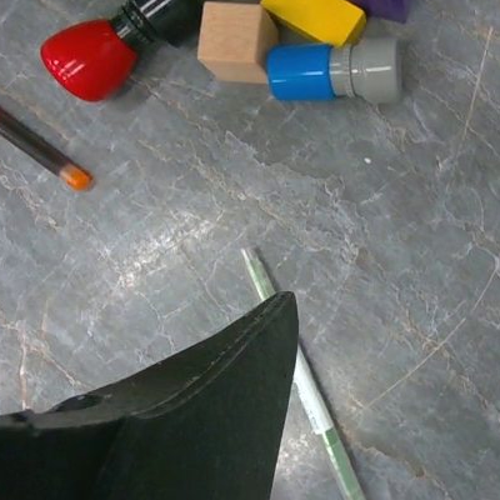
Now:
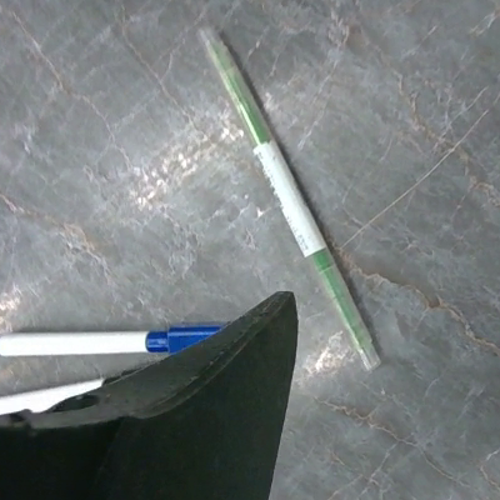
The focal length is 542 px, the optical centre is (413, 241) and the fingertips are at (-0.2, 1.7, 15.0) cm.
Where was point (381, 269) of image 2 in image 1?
[377, 443]
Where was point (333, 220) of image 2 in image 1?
[339, 402]
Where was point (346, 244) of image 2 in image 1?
[349, 422]
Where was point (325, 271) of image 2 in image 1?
[332, 447]
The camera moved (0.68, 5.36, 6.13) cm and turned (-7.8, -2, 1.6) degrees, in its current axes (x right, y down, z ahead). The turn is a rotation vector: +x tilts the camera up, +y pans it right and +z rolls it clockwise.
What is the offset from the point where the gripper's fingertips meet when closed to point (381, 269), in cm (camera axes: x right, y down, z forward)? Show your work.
Match in image 1: (377, 443)
Lens distortion: small
Corrected for the turn = (377, 443) rotated by (7.8, 2, -1.6) degrees = (401, 363)
Disparity in y = 363 − 269 = 94 px
Pixels from centre = 363 − 241 = 122 px
Depth = (focal length × move down − pixels from centre × move ahead) ÷ disparity = (542 × 5.36 − 122 × 6.13) ÷ 94 = (2905.12 − 747.86) ÷ 94 = 2157.26 ÷ 94 = 22.9 cm
Right of the camera = (x − centre x) × depth ÷ focal length = (381 − 413) × 22.9 ÷ 542 = -1.4 cm
Down from the camera = (y − centre y) × depth ÷ focal length = (269 − 241) × 22.9 ÷ 542 = 1.2 cm
From the fingertips = (right, down, depth) − fingertips = (-1.4, 1.2, 22.9) − (-0.2, 1.7, 15.0) = (-1.2, -0.5, 7.9) cm
Between the fingers? no
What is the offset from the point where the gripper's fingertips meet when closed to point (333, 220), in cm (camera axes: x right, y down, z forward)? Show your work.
Match in image 1: (339, 402)
Lens distortion: small
Corrected for the turn = (339, 402) rotated by (7.8, 2, -1.6) degrees = (364, 326)
Disparity in y = 326 − 220 = 106 px
Pixels from centre = 326 − 241 = 85 px
Depth = (focal length × move down − pixels from centre × move ahead) ÷ disparity = (542 × 5.36 − 85 × 6.13) ÷ 106 = (2905.12 − 521.05) ÷ 106 = 2384.07 ÷ 106 = 22.5 cm
Right of the camera = (x − centre x) × depth ÷ focal length = (333 − 413) × 22.5 ÷ 542 = -3.3 cm
Down from the camera = (y − centre y) × depth ÷ focal length = (220 − 241) × 22.5 ÷ 542 = -0.9 cm
From the fingertips = (right, down, depth) − fingertips = (-3.3, -0.9, 22.5) − (-0.2, 1.7, 15.0) = (-3.1, -2.6, 7.5) cm
Between the fingers? no
